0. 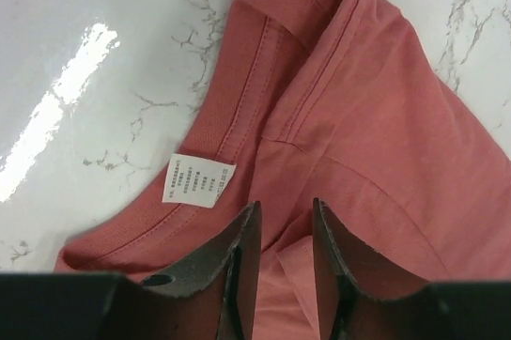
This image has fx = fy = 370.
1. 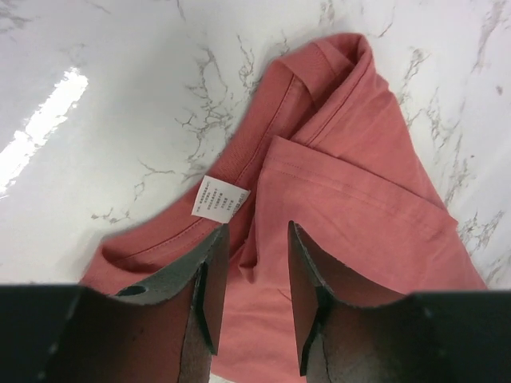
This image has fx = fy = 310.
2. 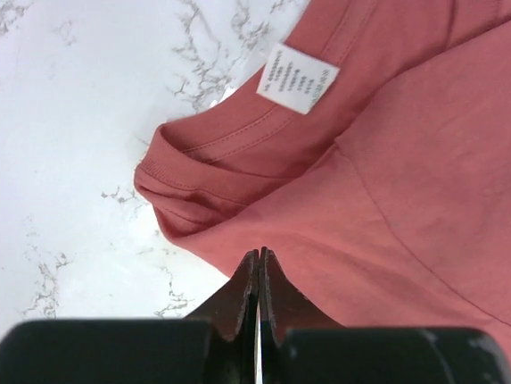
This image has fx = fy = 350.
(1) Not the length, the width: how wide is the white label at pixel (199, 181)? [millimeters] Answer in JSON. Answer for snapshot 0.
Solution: {"result_mm": 30}
